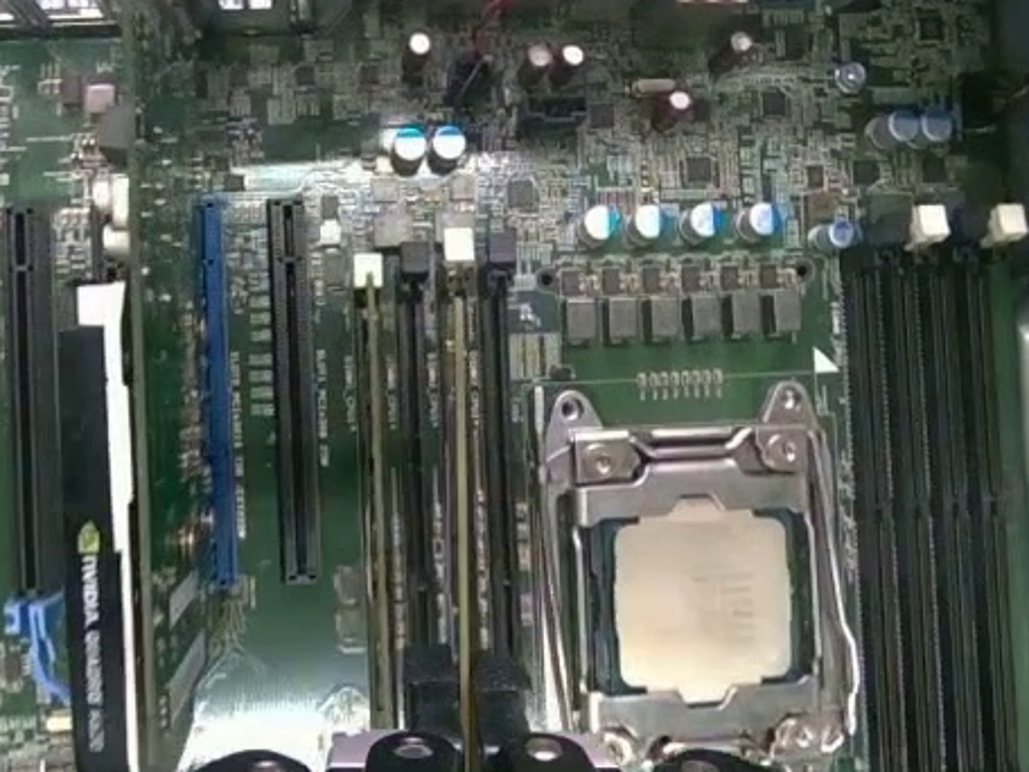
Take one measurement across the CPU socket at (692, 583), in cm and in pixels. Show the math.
Physical size ~ 7.0 cm
Edge pixels: (561, 589), (841, 578)
Apparent size = sqrt((841 - 561)**2 + (589 - 578)**2) = 280 px
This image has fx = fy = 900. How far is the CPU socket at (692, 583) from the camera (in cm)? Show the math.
Depth = focal length * physical size / apparent size = 900 * 7.0 / 280 = 22.5 cm
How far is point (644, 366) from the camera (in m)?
0.222
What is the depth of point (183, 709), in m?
0.165
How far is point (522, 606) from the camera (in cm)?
21.7
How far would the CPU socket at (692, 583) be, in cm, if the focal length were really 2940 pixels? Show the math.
Depth = focal length * physical size / apparent size = 2940 * 7.0 / 280 = 73.5 cm
